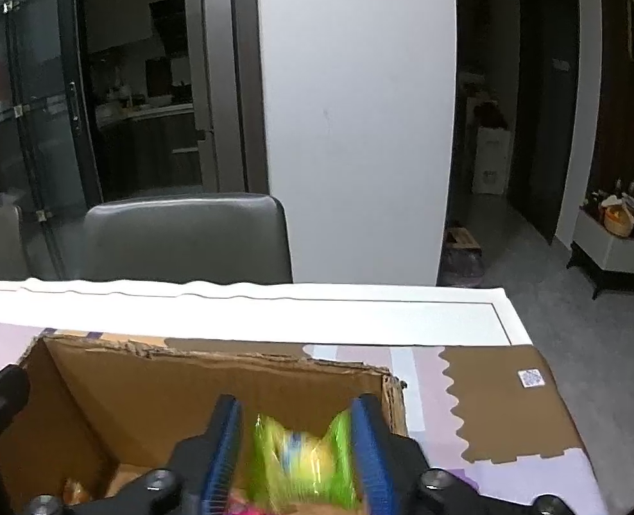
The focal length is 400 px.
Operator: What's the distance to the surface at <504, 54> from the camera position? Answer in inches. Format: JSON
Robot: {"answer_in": 111.7}
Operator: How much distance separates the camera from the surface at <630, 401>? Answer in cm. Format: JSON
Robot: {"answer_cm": 115.2}
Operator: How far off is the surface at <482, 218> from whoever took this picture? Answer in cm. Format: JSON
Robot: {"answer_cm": 275.9}
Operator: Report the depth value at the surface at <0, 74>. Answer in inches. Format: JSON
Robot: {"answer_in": 46.4}
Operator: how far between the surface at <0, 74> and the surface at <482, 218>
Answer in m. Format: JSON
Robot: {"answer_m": 3.077}
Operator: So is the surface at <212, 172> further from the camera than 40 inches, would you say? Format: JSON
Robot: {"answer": true}
